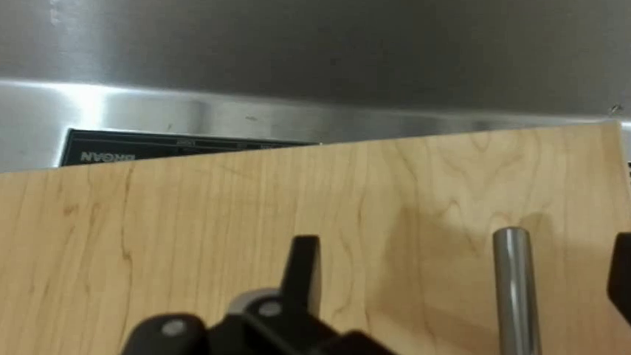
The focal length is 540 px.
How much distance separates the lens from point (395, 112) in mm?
342

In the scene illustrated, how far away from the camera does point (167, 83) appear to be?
34.1cm

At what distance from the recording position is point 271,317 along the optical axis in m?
0.11

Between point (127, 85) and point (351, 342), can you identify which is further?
point (127, 85)

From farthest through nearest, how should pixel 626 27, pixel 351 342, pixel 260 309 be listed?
1. pixel 626 27
2. pixel 260 309
3. pixel 351 342

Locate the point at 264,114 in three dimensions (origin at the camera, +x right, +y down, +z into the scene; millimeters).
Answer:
(-31, -38, 340)

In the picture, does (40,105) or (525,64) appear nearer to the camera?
(525,64)

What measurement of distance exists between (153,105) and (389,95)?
0.14 m

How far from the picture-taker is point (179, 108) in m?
0.34

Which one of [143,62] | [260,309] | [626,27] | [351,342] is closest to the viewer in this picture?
[351,342]

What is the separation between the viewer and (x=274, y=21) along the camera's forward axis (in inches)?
11.97

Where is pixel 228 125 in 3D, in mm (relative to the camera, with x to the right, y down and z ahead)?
(-52, -31, 336)

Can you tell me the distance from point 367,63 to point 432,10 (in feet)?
0.16

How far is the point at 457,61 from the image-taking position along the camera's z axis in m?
0.31

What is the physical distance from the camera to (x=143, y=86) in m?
0.34

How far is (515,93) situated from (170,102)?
211mm

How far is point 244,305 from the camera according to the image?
0.383 ft

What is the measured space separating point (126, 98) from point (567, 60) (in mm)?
263

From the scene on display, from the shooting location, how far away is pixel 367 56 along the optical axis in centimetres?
31.5

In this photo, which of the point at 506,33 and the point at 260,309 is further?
the point at 506,33

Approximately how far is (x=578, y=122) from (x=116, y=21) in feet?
0.92

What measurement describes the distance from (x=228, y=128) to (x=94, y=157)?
0.08 m

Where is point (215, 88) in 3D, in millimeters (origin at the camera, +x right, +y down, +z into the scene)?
(-60, -54, 342)
